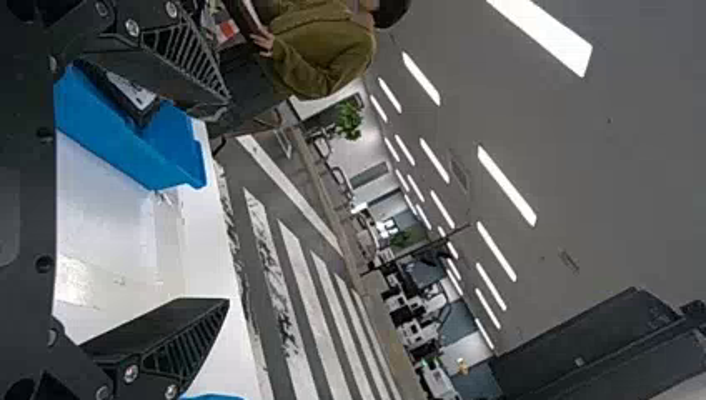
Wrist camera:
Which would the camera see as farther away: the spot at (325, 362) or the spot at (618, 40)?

The spot at (325, 362)

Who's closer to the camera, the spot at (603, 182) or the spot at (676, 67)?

The spot at (676, 67)

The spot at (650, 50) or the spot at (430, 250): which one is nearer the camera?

The spot at (650, 50)

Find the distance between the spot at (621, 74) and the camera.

7.5 feet

